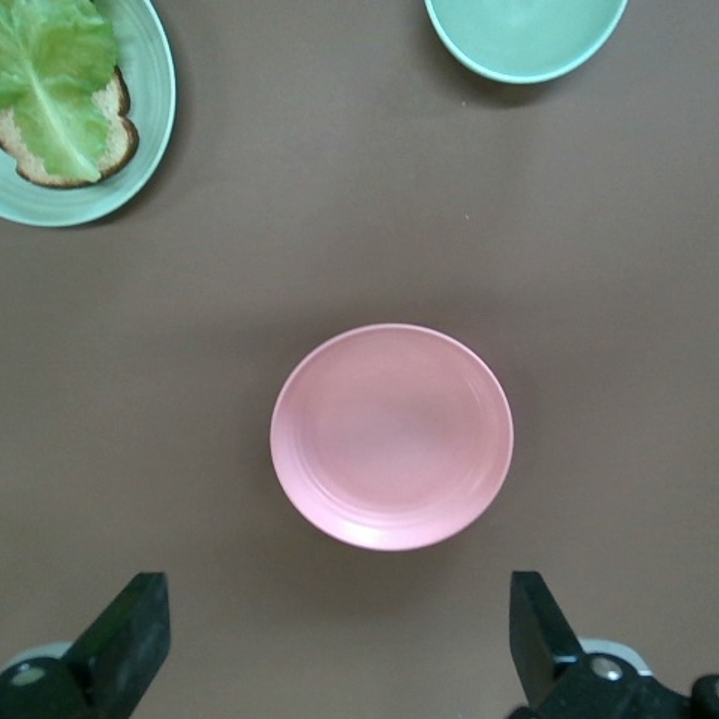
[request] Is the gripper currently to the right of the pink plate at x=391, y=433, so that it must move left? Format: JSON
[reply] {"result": false}
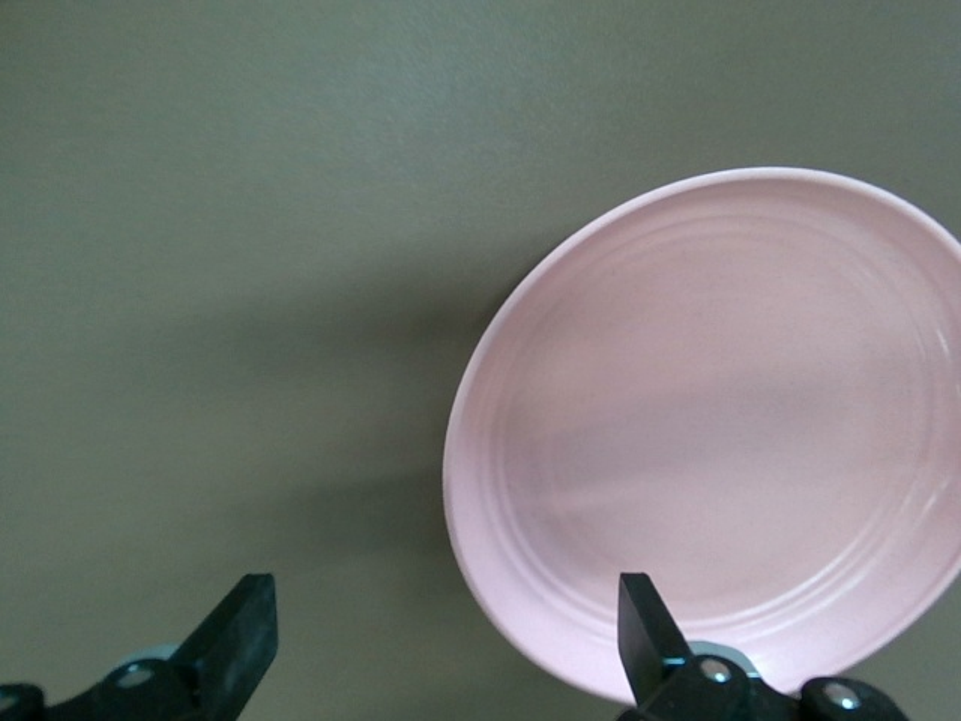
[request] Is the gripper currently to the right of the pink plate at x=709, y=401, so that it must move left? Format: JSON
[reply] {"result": false}
